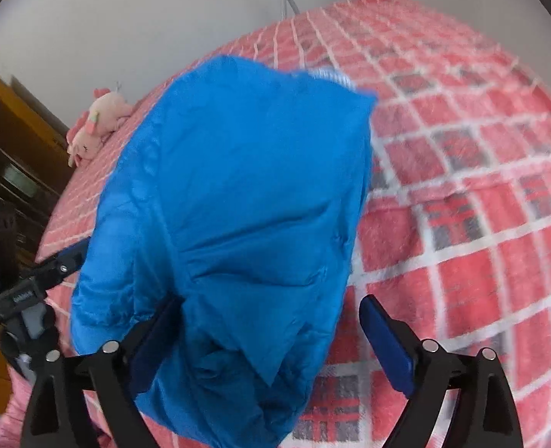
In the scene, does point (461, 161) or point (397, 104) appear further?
point (397, 104)

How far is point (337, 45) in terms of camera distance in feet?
0.925

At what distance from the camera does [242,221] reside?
10.1 centimetres

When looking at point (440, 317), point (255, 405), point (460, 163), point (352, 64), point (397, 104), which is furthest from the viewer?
point (352, 64)

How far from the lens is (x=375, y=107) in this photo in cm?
18.8

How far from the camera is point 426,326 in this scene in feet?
0.329

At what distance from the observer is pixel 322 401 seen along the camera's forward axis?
4.06 inches

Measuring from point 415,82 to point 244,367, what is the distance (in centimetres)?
28.0

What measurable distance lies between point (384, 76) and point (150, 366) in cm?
30.7

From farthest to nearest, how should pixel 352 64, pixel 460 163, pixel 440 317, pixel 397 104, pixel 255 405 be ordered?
1. pixel 352 64
2. pixel 397 104
3. pixel 460 163
4. pixel 440 317
5. pixel 255 405

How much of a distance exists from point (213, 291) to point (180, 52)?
130.8 centimetres

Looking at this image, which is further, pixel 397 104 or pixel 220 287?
pixel 397 104

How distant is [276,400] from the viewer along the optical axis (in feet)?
0.269

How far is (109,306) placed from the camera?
0.343 ft

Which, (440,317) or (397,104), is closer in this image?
(440,317)

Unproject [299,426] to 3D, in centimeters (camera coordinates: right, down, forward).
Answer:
(1.5, 11.8, 9.9)

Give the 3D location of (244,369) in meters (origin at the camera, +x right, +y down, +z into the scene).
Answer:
(-0.013, 0.061, 0.086)

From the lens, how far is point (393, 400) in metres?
0.088

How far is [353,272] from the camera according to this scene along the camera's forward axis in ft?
0.438

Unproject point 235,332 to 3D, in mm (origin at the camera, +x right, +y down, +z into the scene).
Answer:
(-16, 44, 87)

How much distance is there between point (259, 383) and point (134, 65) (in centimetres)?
147.9

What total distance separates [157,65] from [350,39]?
1154mm

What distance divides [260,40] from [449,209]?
566 millimetres
